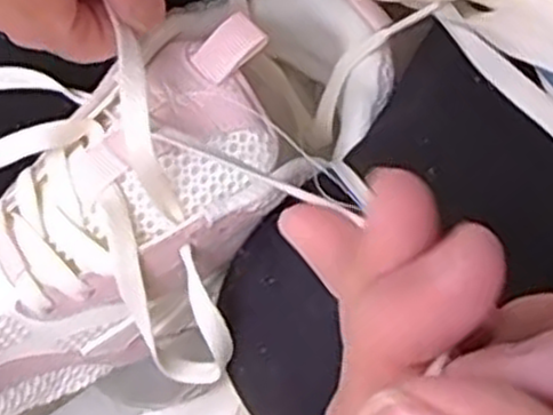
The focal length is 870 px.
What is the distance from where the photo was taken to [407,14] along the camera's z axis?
1.032ft

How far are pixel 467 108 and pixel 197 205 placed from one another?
0.094m

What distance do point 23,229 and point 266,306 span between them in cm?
8.6

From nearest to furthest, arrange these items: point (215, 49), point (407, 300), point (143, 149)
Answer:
point (407, 300) < point (143, 149) < point (215, 49)

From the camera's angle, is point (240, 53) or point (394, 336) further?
point (240, 53)

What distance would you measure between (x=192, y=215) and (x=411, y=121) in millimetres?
81

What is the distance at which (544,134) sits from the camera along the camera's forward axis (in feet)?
0.887

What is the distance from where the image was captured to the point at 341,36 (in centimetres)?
32.1

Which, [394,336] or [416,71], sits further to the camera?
[416,71]

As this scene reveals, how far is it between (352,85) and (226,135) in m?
0.058

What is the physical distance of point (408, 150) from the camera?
29.0 cm

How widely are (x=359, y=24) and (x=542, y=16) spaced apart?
0.069 m

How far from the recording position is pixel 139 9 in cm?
26.7

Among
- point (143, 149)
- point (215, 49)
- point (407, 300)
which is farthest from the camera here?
point (215, 49)

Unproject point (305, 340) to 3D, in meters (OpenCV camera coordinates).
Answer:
(0.009, 0.042, 0.278)

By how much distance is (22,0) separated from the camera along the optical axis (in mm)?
241

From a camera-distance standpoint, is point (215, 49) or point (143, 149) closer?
point (143, 149)

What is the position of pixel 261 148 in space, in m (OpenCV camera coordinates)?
(-0.005, -0.019, 0.286)

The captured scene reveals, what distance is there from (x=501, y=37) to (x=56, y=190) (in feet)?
0.506

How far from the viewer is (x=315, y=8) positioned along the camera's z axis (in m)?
0.321

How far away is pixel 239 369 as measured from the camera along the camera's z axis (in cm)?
29.4

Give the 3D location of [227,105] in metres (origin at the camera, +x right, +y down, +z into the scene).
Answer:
(-0.016, -0.033, 0.286)

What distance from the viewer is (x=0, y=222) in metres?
0.297
